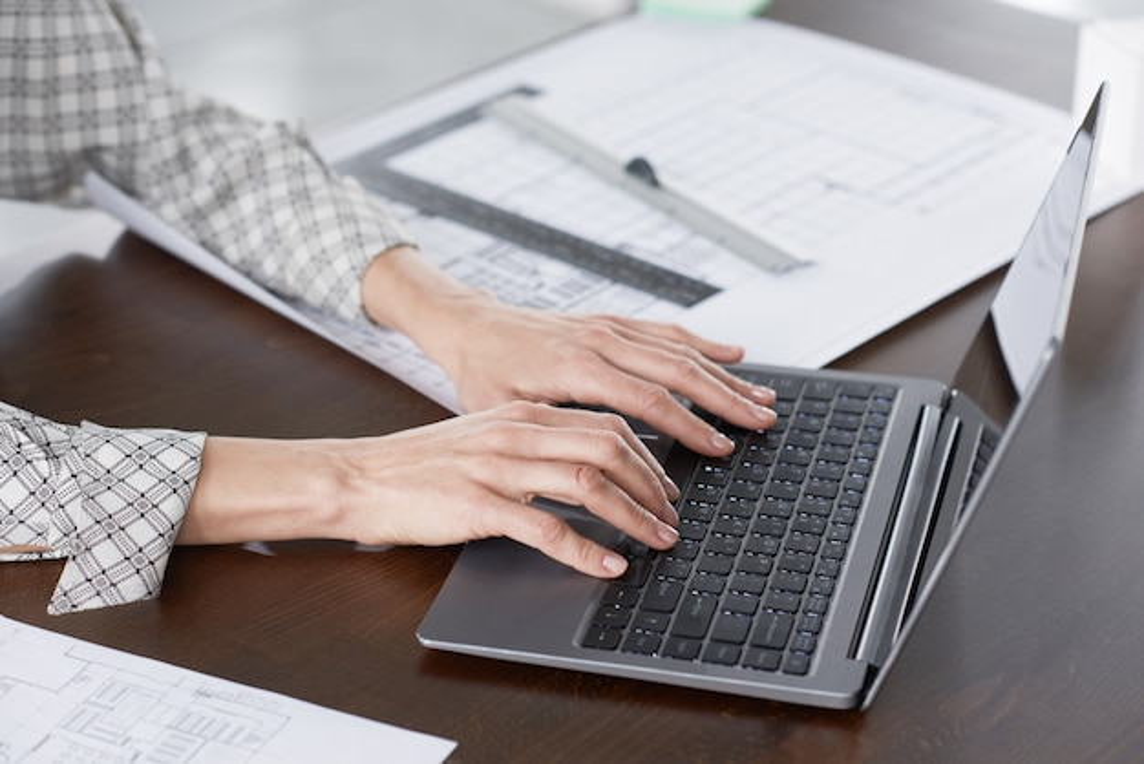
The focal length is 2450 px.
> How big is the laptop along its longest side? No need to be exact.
33 centimetres
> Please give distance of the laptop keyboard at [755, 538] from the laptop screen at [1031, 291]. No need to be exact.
17 centimetres
